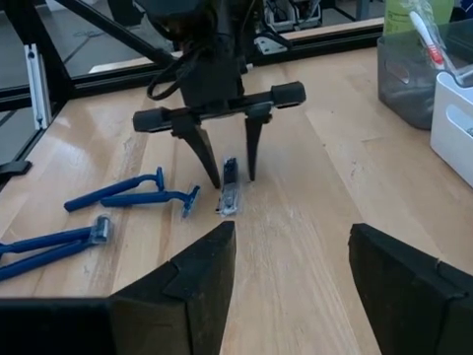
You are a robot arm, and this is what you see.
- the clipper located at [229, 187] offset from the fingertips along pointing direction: 24 centimetres
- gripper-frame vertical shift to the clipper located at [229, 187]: 8 centimetres down
